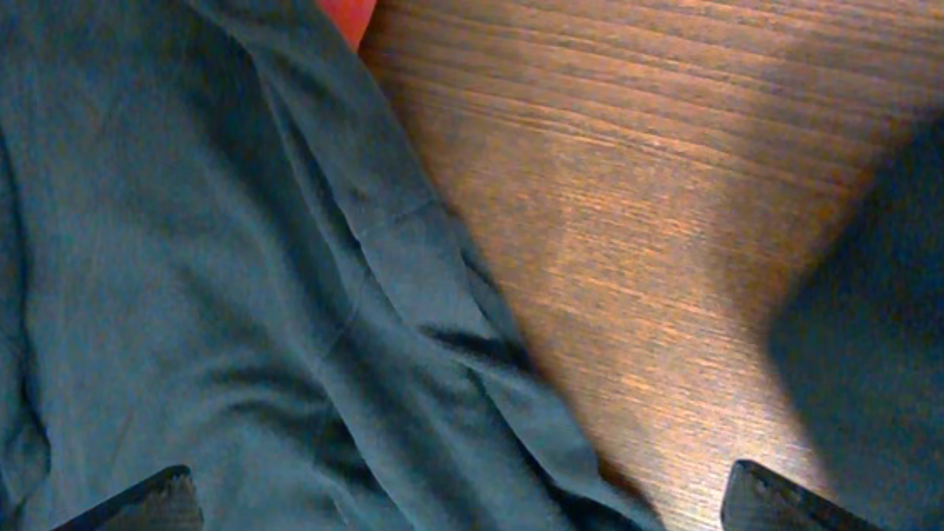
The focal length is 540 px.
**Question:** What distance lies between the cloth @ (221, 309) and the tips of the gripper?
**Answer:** Approx. 132 mm

